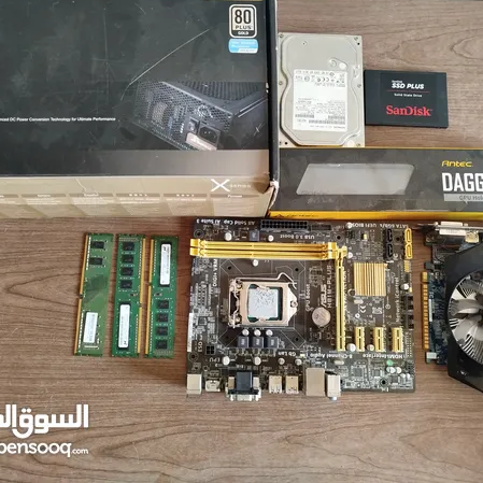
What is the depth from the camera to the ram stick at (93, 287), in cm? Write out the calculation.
Opposite edges: (99, 233), (88, 355)
Actual size parallel to the image plane ≈ 13.6 cm
Apparent size = √((99 - 88)² + (355 - 233)²) = 122 px
Focal length ≈ 480 px
Distance = focal length × actual size / apparent size = 480 × 13.6 / 122 = 53.5 cm
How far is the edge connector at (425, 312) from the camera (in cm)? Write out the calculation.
Opposite edges: (424, 270), (426, 353)
Actual size parallel to the image plane ≈ 9.1 cm
Apparent size = √((426 - 424)² + (353 - 270)²) = 83 px
Distance = focal length × actual size / apparent size = 480 × 9.1 / 83 = 52.6 cm
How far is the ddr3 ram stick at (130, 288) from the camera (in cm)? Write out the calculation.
Opposite edges: (132, 234), (125, 357)
Actual size parallel to the image plane ≈ 13.6 cm
Apparent size = √((132 - 125)² + (357 - 234)²) = 123 px
Distance = focal length × actual size / apparent size = 480 × 13.6 / 123 = 53.1 cm
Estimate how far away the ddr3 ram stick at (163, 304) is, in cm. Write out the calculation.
Opposite edges: (164, 236), (159, 358)
Actual size parallel to the image plane ≈ 13.5 cm
Apparent size = √((164 - 159)² + (358 - 236)²) = 122 px
Distance = focal length × actual size / apparent size = 480 × 13.5 / 122 = 53.1 cm
